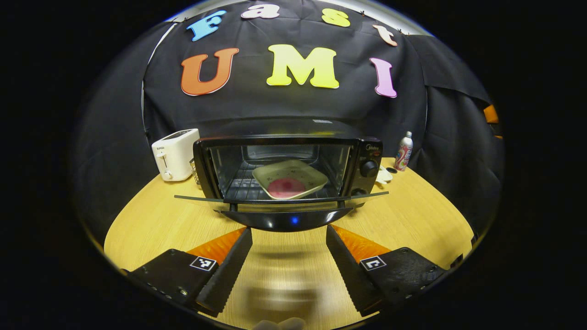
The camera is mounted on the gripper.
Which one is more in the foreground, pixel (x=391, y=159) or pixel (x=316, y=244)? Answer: pixel (x=316, y=244)
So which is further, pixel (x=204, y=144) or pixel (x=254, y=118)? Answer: pixel (x=254, y=118)
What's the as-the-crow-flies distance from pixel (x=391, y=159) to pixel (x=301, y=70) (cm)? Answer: 60.9
